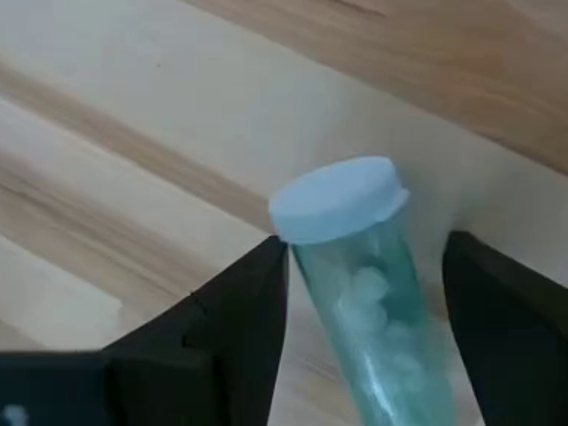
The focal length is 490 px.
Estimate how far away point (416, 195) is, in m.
0.11
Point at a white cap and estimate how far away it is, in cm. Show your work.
Pixel: (349, 195)
Endpoints: (274, 221), (399, 180)
Apparent size = sqrt((399 - 274)^2 + (221 - 180)^2) = 132 px
True size ≈ 2.8 cm
Distance from the camera = focal length * true size / apparent size = 490 * 2.8 / 132 = 10.4 cm
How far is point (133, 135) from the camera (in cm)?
12.4
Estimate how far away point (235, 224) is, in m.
0.12
